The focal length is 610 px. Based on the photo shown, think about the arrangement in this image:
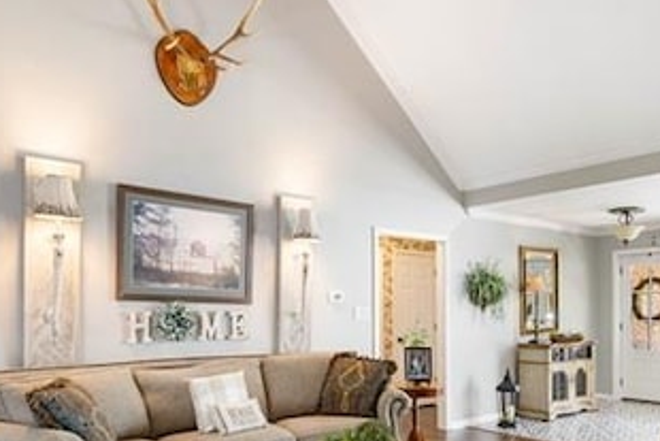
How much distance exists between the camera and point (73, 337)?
424cm

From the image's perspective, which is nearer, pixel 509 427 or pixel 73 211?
pixel 73 211

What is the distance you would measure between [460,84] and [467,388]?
323 centimetres

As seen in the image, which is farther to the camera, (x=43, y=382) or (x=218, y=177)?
(x=218, y=177)

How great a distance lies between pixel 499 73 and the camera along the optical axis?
17.3 feet

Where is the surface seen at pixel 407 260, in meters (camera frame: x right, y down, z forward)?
(1.06, 0.55, 7.98)

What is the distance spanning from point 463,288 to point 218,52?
11.2 feet

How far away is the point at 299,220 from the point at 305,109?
1.01 metres

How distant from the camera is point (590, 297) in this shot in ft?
26.5

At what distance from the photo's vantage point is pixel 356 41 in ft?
19.5

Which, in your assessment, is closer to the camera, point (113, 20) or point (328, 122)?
point (113, 20)

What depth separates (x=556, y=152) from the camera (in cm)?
560

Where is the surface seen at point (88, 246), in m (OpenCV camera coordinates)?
(-1.61, 0.21, 4.44)

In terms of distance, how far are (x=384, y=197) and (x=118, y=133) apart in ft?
8.10

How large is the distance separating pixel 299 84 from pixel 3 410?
3406 millimetres

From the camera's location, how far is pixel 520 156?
5.89 m

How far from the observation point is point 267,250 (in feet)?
17.2

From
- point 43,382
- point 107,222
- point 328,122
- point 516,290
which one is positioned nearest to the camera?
point 43,382

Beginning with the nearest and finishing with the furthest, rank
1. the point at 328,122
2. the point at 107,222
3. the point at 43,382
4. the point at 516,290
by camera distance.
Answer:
the point at 43,382
the point at 107,222
the point at 328,122
the point at 516,290

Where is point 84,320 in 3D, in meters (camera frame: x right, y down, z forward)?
(-1.63, 0.71, 4.35)

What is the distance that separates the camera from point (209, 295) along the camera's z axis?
4.86m

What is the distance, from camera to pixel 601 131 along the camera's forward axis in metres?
5.13

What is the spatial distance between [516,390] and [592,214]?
2.33 meters
